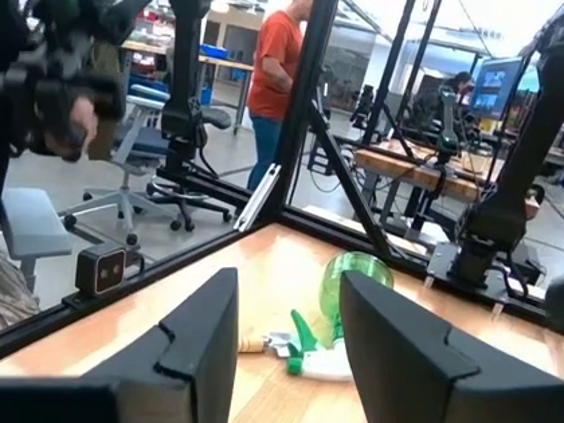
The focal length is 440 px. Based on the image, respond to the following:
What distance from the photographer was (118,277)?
471 mm

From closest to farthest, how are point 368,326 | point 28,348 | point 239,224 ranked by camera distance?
point 368,326, point 28,348, point 239,224

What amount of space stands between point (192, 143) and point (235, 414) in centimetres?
66.0

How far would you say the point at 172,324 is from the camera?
0.07 metres

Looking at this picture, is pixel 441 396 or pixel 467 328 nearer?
pixel 441 396

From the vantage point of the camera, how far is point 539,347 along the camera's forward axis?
62.9cm

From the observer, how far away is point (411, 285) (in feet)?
2.36

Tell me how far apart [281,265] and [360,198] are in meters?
0.20

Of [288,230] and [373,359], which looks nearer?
[373,359]

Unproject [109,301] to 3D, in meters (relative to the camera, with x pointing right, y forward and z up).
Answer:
(-0.189, 0.463, -0.098)

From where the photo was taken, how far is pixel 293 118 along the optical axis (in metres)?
0.79

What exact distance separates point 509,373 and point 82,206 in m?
2.90

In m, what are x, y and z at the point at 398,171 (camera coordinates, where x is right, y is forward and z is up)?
(0.521, 2.015, 0.182)

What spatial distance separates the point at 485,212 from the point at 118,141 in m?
2.14

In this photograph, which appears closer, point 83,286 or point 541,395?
point 541,395

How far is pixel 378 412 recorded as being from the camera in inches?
3.32

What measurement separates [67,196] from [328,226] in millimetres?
2443

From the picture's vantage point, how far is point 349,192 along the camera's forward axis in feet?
2.56

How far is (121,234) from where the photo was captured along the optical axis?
254.4 centimetres

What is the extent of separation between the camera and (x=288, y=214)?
0.85 m

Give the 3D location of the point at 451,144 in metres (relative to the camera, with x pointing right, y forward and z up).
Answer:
(0.844, 2.241, 0.335)

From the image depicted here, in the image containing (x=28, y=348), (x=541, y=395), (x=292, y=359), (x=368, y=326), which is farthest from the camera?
(x=292, y=359)

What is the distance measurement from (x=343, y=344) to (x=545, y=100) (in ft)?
1.37
